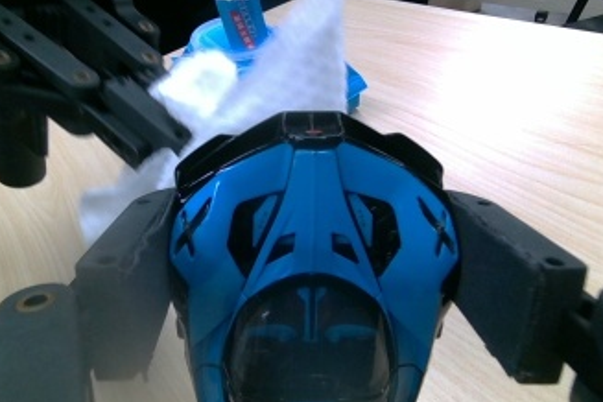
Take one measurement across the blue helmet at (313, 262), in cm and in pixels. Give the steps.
True size ≈ 5.6 cm
Opposite edges: (172, 262), (458, 262)
Apparent size = 458 − 172 = 286 px
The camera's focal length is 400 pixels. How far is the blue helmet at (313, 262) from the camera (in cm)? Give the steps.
Distance from the camera = focal length × true size / apparent size = 400 × 5.6 / 286 = 7.8 cm
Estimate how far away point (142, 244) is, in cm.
6.7
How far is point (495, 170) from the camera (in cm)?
28.9
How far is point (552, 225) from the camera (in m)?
0.245
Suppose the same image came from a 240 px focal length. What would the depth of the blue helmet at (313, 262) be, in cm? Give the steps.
Distance from the camera = focal length × true size / apparent size = 240 × 5.6 / 286 = 4.7 cm
